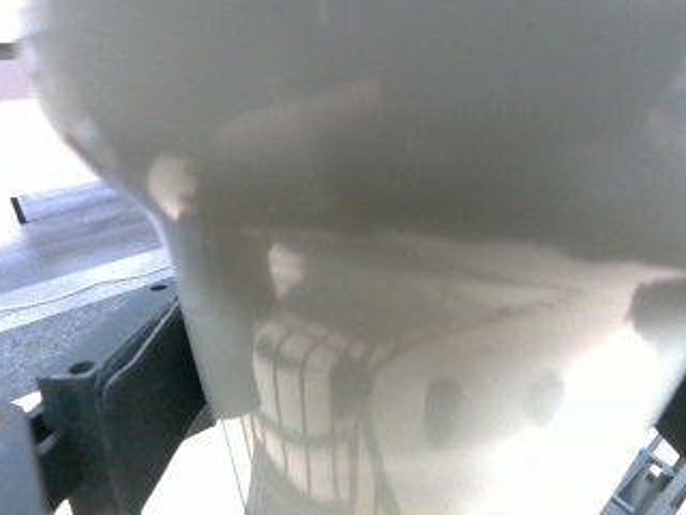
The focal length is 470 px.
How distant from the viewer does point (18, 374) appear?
123.5cm

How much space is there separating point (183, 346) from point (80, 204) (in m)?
2.260

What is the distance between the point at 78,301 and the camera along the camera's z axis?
4.899 ft

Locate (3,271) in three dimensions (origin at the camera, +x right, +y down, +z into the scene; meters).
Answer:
(-1.125, 0.046, 1.622)

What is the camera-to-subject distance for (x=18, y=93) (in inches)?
48.10

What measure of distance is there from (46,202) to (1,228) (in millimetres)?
238

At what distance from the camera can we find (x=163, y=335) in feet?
0.253

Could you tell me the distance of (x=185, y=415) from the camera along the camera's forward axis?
0.083m

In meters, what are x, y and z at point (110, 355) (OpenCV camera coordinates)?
(-0.033, 0.014, 0.069)

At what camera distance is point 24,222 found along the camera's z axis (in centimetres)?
191.8

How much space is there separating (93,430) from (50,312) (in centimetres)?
161.9

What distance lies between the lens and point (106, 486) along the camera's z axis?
0.068 m

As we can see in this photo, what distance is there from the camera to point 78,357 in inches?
2.69

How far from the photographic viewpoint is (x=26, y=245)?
5.789 ft

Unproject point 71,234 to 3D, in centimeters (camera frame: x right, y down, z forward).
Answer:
(-102.7, -8.6, 184.1)
